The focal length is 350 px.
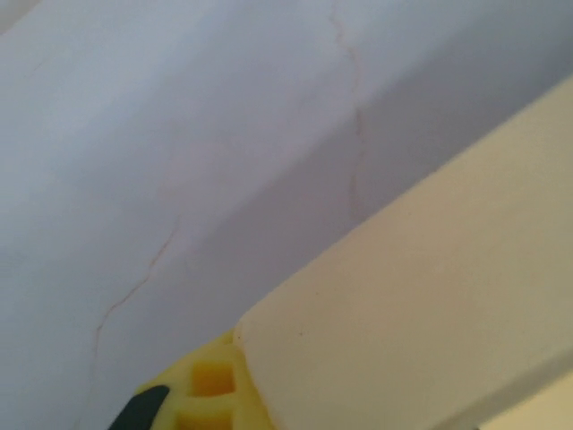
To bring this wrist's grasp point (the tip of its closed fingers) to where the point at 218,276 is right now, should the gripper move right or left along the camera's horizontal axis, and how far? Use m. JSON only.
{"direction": "left", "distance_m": 0.038}

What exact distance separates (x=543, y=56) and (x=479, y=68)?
0.030 meters

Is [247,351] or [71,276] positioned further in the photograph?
[71,276]

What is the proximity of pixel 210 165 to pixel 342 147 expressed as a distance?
7.8cm

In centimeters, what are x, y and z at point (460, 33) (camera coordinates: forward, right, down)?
(19.5, 9.7, -10.1)

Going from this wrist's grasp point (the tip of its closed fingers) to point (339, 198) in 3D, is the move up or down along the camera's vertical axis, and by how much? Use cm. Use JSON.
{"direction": "up", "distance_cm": 4.3}

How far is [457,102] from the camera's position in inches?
7.18

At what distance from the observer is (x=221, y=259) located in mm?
190

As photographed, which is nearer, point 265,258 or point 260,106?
point 265,258

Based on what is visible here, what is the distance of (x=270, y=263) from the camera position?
18.2cm

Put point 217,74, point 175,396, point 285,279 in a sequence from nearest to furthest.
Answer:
point 175,396, point 285,279, point 217,74

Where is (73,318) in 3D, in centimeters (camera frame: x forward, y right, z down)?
(20.3, -12.4, 6.0)

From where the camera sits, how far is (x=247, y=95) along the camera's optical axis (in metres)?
0.220

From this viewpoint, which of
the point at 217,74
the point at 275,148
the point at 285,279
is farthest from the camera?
the point at 217,74

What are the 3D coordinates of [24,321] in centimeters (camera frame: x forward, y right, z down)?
(21.1, -15.9, 6.5)

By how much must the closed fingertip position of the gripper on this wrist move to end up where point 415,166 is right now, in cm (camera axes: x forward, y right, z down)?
(8.4, 6.4, -5.9)

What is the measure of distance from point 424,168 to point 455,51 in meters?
0.072

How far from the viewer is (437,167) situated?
0.175m

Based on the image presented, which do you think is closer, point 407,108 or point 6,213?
point 407,108

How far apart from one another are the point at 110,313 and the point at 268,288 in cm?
9.4

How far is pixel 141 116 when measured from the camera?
0.238m

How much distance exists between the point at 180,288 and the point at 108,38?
0.696 ft

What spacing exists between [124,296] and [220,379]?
150 mm

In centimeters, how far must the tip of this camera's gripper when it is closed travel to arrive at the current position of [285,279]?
8.3

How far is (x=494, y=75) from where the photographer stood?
0.182 meters

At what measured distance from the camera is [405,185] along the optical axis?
176 mm

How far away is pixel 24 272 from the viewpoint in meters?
0.223
